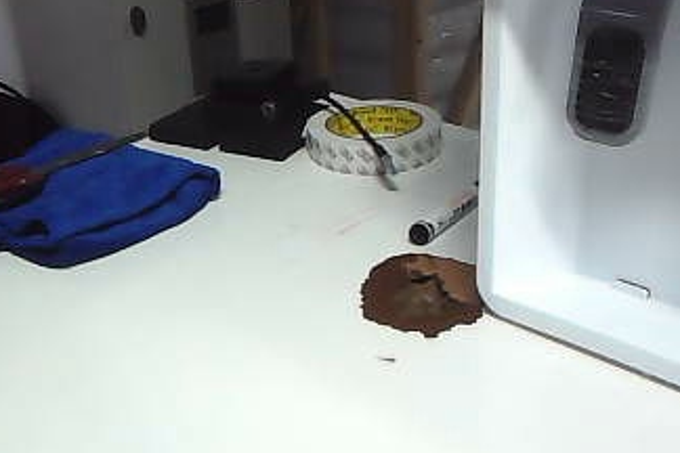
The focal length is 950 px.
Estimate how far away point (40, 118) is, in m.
2.299
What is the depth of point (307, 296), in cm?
61.6
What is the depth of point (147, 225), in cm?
70.7
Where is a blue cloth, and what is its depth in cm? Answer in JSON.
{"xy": [116, 200], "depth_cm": 70.3}
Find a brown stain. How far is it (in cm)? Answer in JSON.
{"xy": [425, 294], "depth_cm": 60.9}
